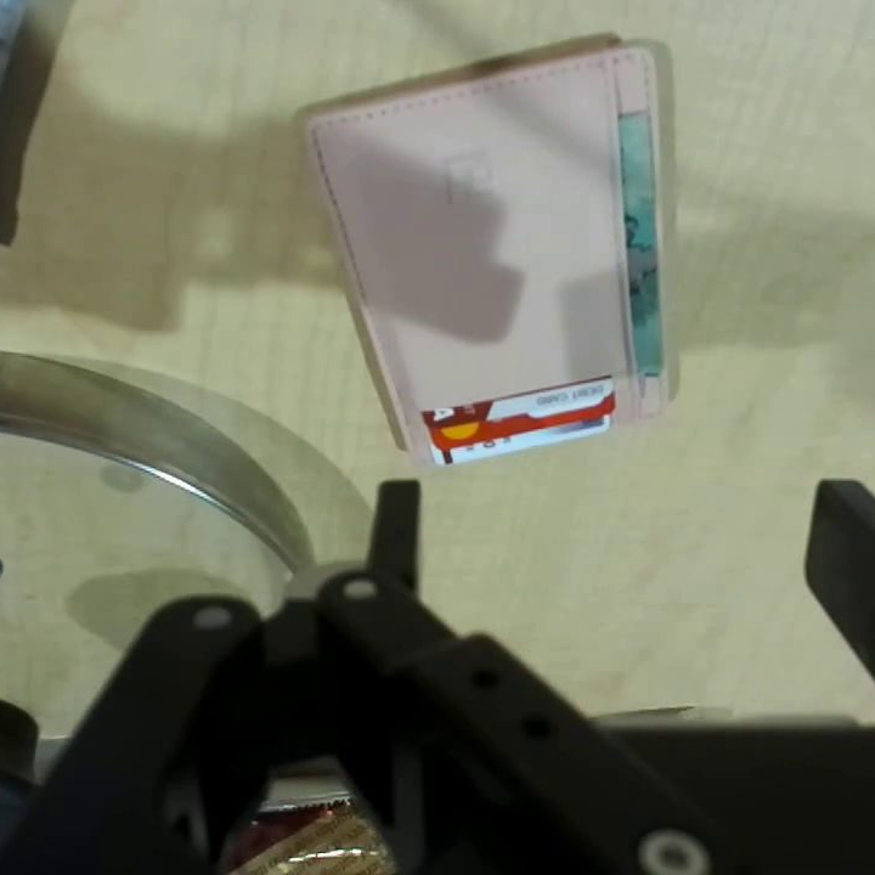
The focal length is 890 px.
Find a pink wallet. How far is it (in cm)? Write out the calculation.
Location: (487, 165)
Edge pixels: (350, 292), (661, 220)
Size in the image = √((661 - 350)² + (292 - 220)²) = 319 px
Real size ≈ 8.4 cm
Depth = focal length × real size / size in the image = 890 × 8.4 / 319 = 23.4 cm
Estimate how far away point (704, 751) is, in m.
0.09
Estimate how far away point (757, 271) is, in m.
0.25
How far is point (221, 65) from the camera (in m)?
0.20
